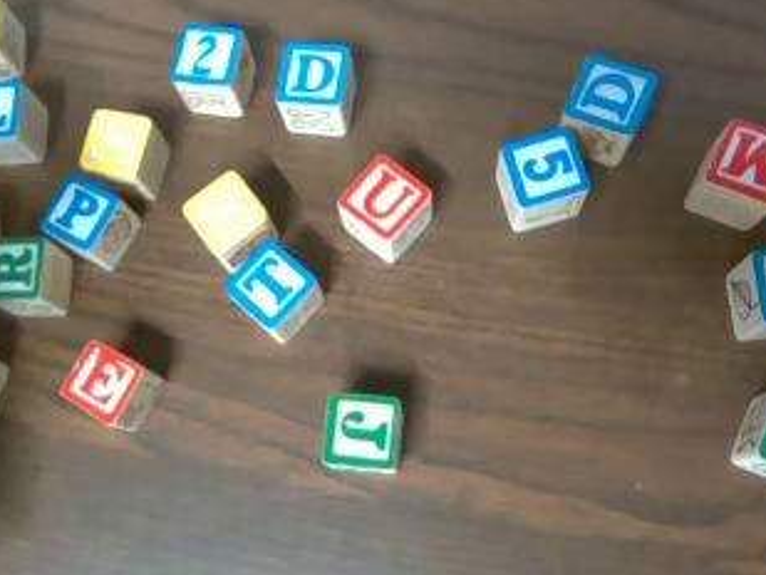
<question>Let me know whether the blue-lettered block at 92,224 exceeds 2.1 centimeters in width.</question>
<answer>Yes</answer>
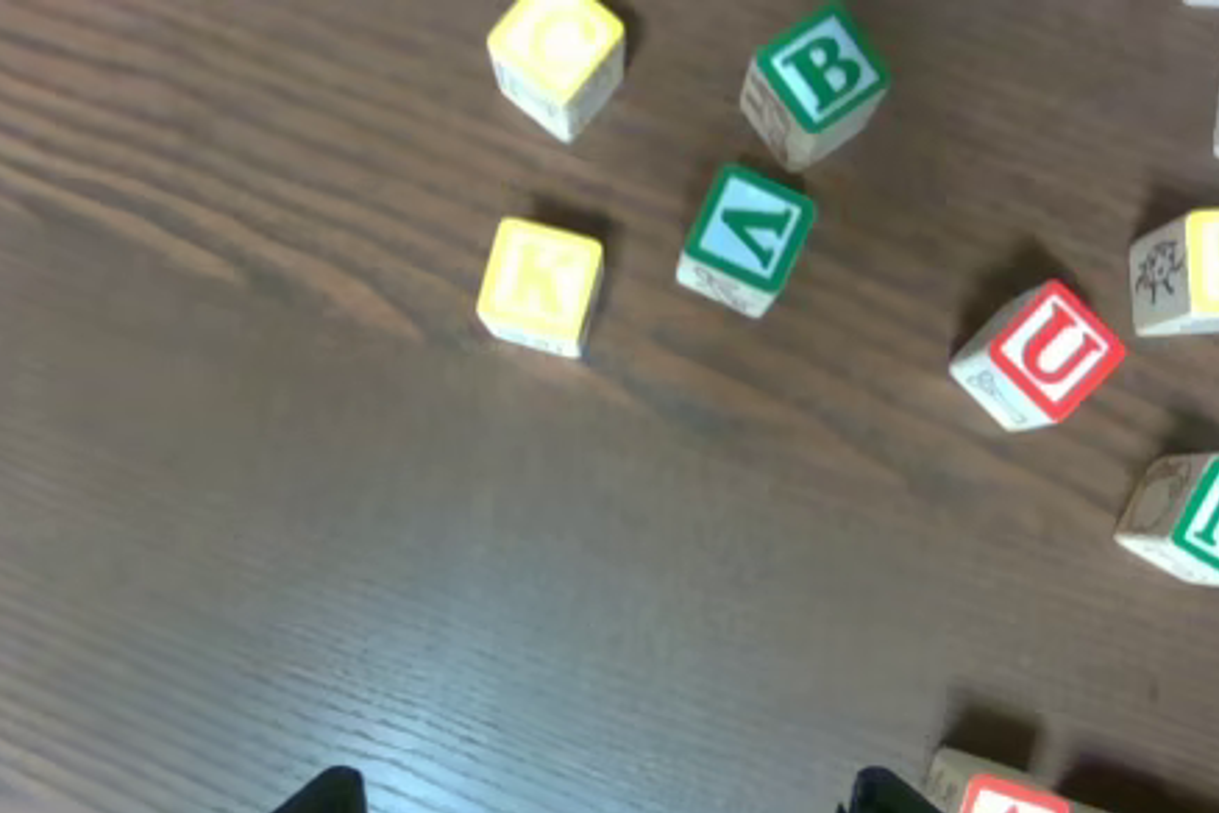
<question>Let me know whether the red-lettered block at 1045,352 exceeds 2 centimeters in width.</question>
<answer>Yes</answer>
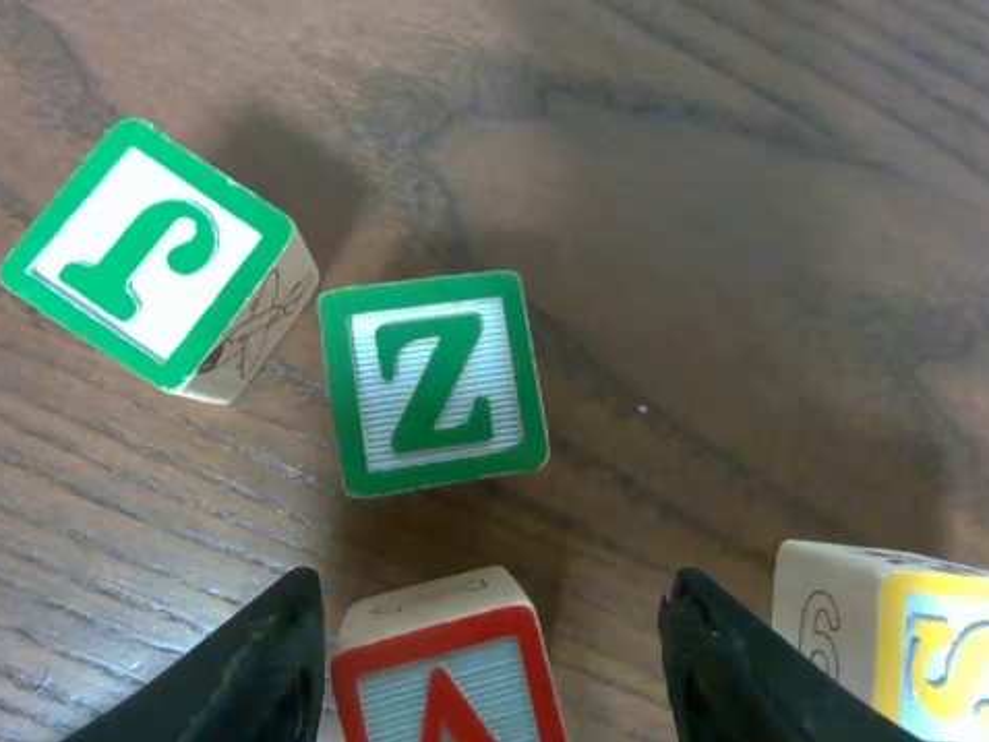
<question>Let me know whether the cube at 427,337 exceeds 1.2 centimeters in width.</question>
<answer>Yes</answer>
